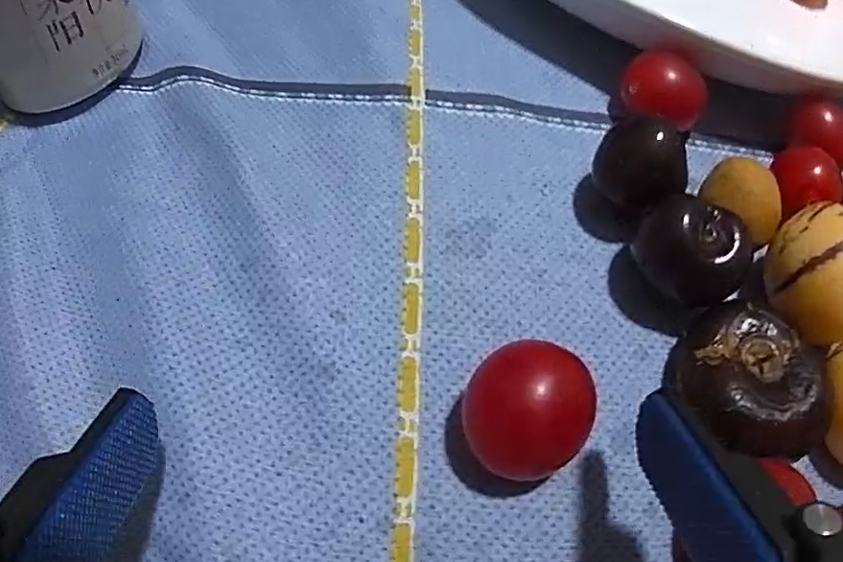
Query: In image pixels, stepping by dx = x of the small red tomato at (528, 403) minus x of the yellow-orange fruit at (822, 260) moves you which way, right or left?
Result: left
Query: If you sort the yellow-orange fruit at (822, 260) and the small red tomato at (528, 403) by x ascending, which is at index 0, the small red tomato at (528, 403) or the yellow-orange fruit at (822, 260)?
Result: the small red tomato
